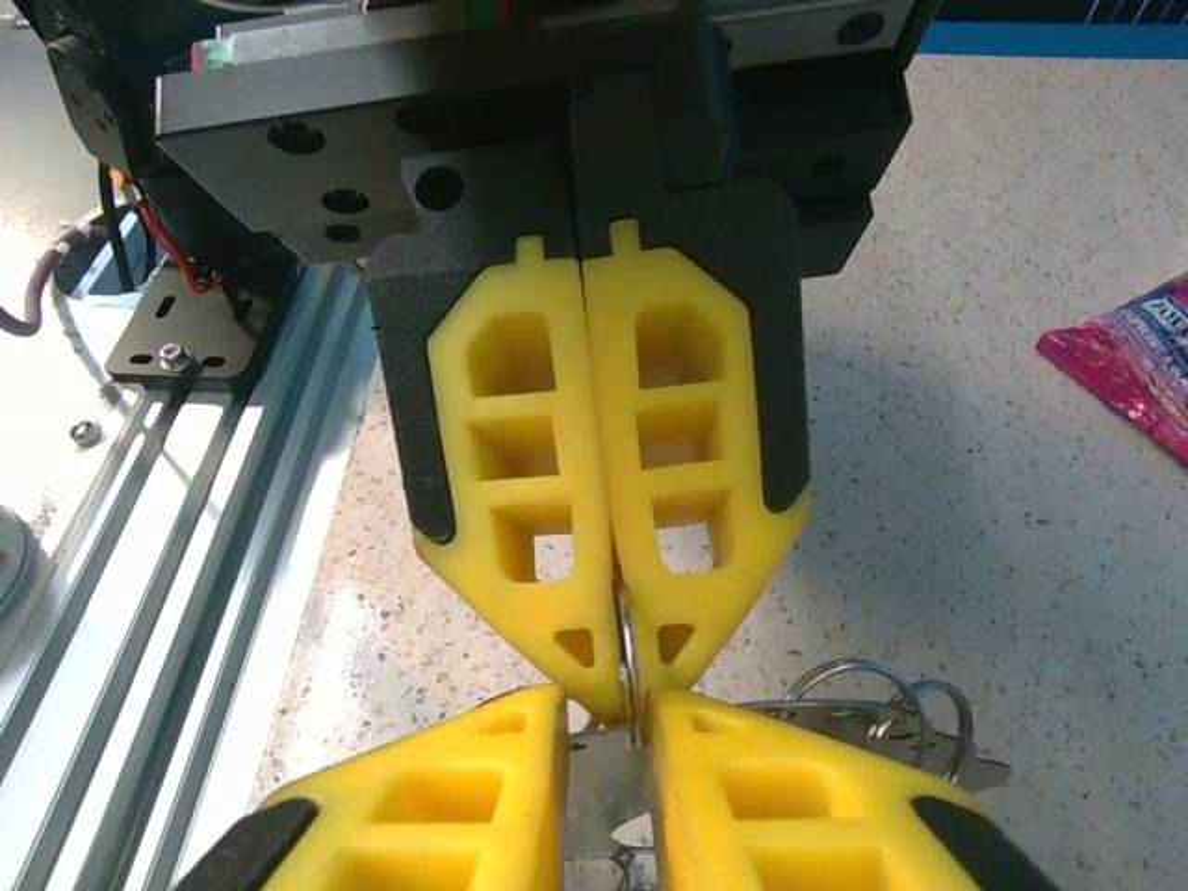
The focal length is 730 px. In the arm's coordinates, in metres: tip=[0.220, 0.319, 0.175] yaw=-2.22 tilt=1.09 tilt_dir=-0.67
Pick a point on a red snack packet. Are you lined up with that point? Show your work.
Red snack packet: pixel (1127, 353)
Spot straight below the gripper: (607, 724)
Gap right in the picture ≈ 0.241 m
Gap up in the picture ≈ 0.200 m
Picture right, in the arm's axes = (cos(yaw), sin(yaw)) = (cos(-2.22), sin(-2.22)) = (-0.605, -0.797)
Picture up, in the arm's axes = (-sin(yaw), cos(yaw)) = (0.797, -0.605)
Move = gap right × picture right + gap up × picture up = 0.241 × (-0.605, -0.797) + 0.200 × (0.797, -0.605) = (0.014, -0.313) m
Goal = tip + move = (0.220, 0.319) + (0.014, -0.313) = (0.234, 0.006) m
Length of the move = √(0.014² + (-0.313)²) = 0.313 m
Lined up (within 0.02 m)? 0.313 ≥ 0.02, so no
